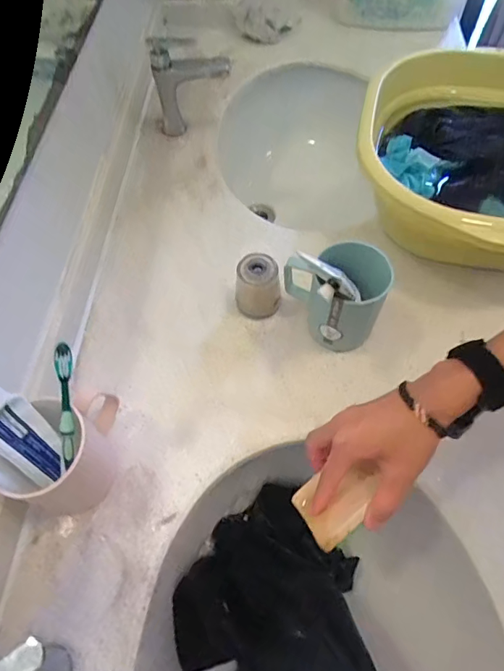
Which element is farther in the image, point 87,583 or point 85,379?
point 85,379

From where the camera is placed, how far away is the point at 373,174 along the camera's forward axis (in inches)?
19.64

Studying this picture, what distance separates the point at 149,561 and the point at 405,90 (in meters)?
0.678

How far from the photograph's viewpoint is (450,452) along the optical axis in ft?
1.497

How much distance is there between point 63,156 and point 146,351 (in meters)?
0.340

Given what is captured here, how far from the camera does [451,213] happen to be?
463 millimetres

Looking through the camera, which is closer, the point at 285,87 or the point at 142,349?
the point at 142,349

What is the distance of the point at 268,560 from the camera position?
19.83 inches

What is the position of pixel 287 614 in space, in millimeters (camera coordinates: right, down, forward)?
(34, 269, 433)

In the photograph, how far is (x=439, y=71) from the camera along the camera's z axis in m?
0.621

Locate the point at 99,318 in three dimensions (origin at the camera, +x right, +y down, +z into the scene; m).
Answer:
(-0.190, -0.021, 0.558)

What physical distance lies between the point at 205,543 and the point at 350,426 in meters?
0.277

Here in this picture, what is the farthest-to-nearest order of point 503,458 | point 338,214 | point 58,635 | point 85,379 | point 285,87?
point 338,214 > point 285,87 > point 85,379 > point 503,458 > point 58,635

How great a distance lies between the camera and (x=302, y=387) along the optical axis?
1.675 ft

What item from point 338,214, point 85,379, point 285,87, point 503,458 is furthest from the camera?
point 338,214

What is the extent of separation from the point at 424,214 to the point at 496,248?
7.9 centimetres

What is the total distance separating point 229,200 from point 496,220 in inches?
14.05

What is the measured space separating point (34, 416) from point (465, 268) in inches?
20.46

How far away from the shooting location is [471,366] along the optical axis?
1.176 feet

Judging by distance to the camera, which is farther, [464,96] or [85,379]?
[464,96]

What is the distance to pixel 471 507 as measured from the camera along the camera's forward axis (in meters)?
0.441

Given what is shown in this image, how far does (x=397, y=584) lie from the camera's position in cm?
52.4

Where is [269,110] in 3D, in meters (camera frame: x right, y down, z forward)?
(0.031, -0.413, 0.822)
